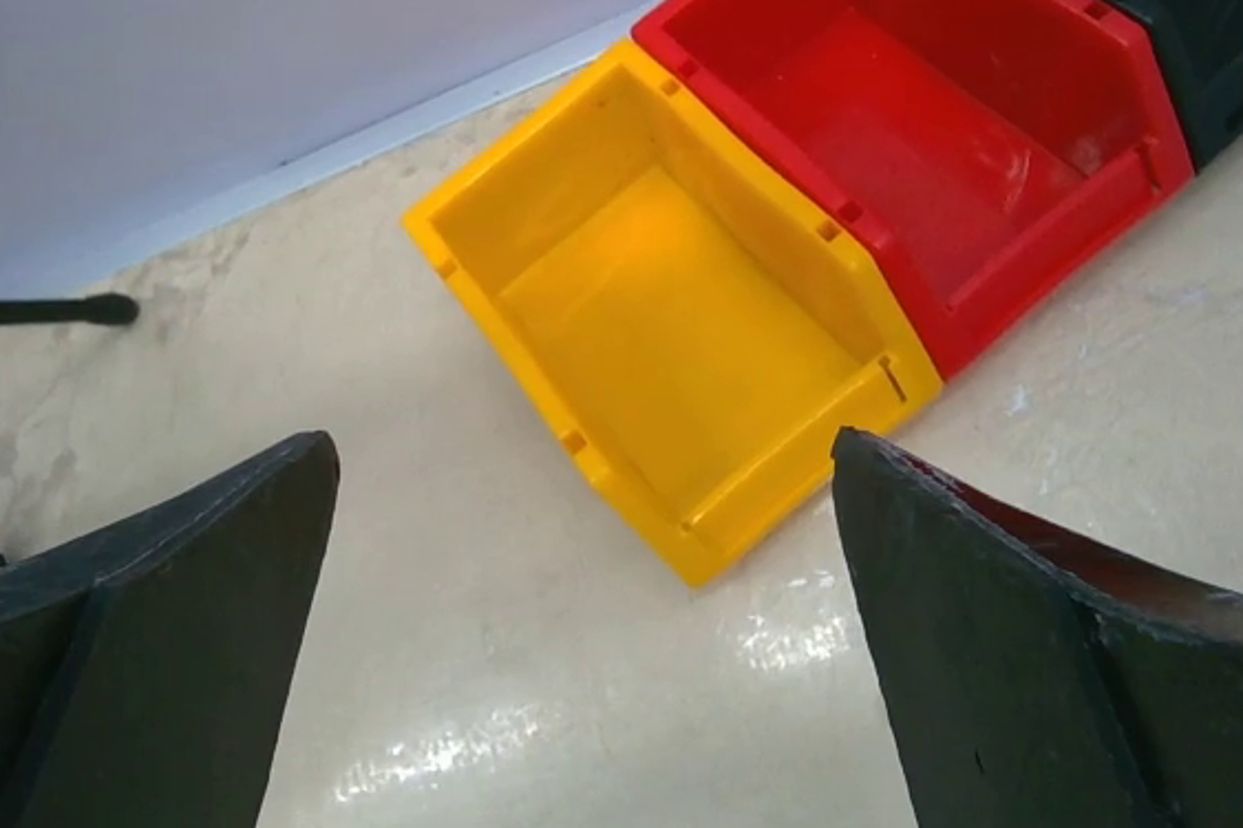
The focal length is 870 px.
Tell me if the yellow bin at pixel <694, 327> would slide into a 5 cm opening without touching the sides. (yes/no)
No
What is the maximum extent of the yellow bin at pixel <694, 327>? Roughly is fine.
About 18 cm
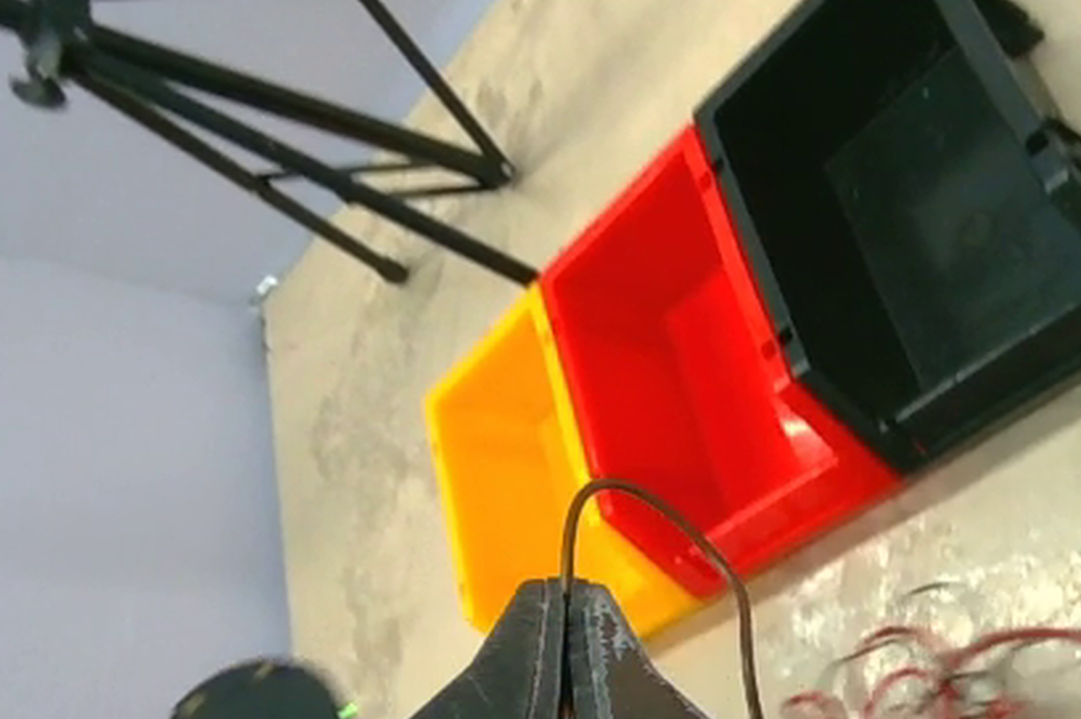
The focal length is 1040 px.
Tell me if the black bin at pixel <947, 263> would slide into a 8 cm opening without touching the sides. (yes/no)
No
What is the maximum extent of the black bin at pixel <947, 263>? Roughly is fine.
About 18 cm
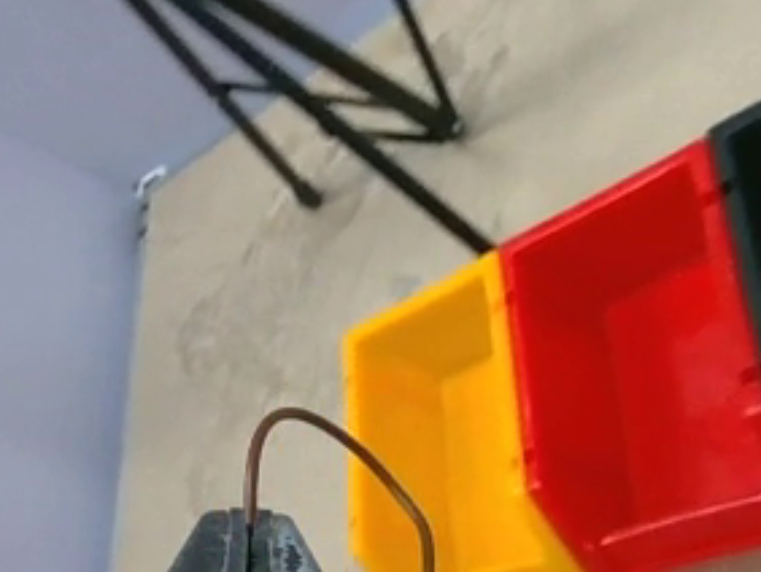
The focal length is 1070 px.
Tell me if the red bin at pixel <662, 462> would slide into a 20 cm opening without touching the sides. (yes/no)
Yes
What is the maximum extent of the red bin at pixel <662, 462>? Roughly is fine.
About 18 cm
